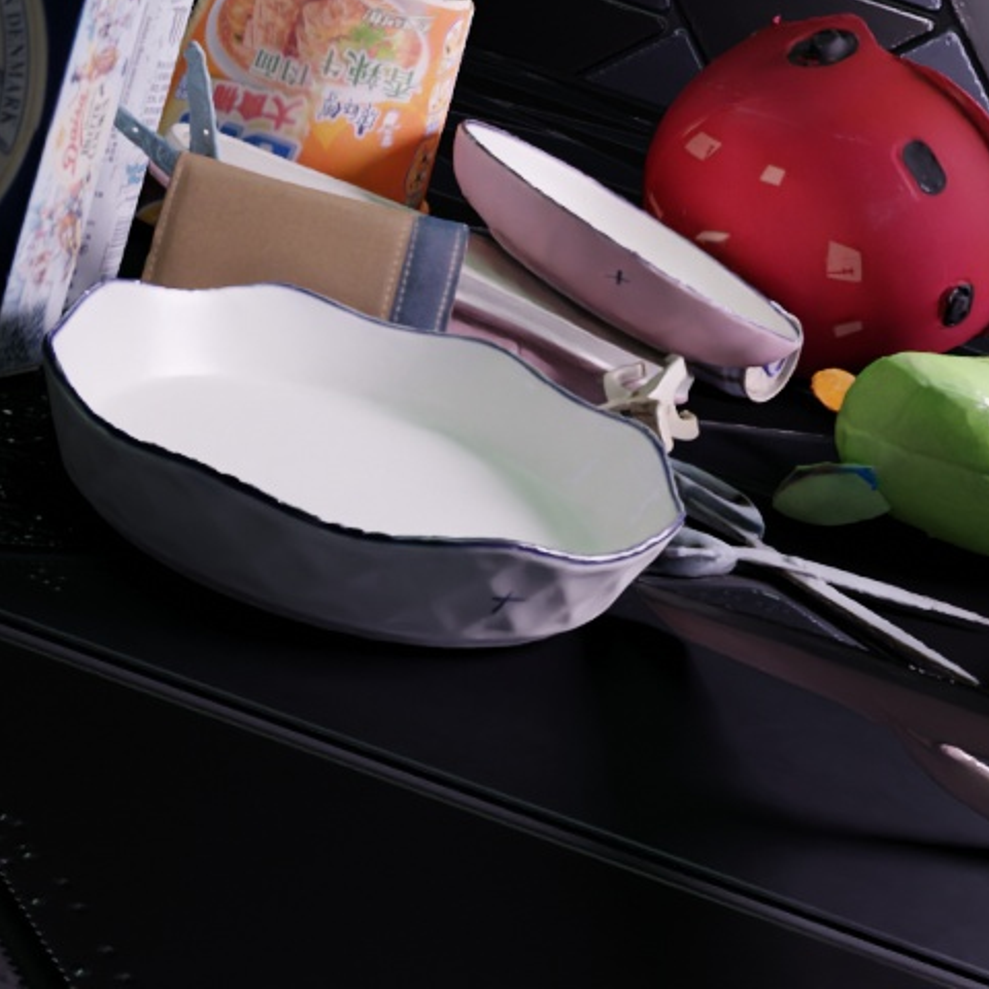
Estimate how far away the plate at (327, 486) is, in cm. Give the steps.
Opposite edges: (48, 340), (683, 522)
True size: about 20.8 cm
Apparent size = sqrt((683 - 48)^2 + (522 - 340)^2) = 661 px
Focal length: about 1890 px
Depth = focal length * true size / apparent size = 1890 * 20.8 / 661 = 59.5 cm
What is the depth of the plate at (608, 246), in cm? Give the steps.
Opposite edges: (453, 137), (794, 357)
True size: about 19.4 cm
Apparent size = sqrt((794 - 453)^2 + (357 - 137)^2) = 406 px
Depth = focal length * true size / apparent size = 1890 * 19.4 / 406 = 90.3 cm
